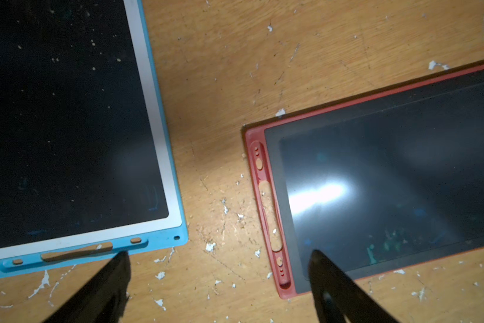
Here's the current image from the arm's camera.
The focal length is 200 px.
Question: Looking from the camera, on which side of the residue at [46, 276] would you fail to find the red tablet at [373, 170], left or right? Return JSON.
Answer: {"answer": "left"}

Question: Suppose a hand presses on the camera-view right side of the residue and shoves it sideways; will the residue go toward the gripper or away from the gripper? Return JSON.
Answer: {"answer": "away from the gripper"}

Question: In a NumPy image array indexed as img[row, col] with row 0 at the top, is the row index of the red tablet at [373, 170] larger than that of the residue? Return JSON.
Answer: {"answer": "no"}

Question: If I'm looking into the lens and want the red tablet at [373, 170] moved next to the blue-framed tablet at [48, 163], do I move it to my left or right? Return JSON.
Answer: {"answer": "right"}

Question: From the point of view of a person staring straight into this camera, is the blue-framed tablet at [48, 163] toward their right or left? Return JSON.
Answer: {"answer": "right"}

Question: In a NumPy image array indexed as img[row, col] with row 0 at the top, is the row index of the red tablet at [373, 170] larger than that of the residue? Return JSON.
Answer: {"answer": "no"}

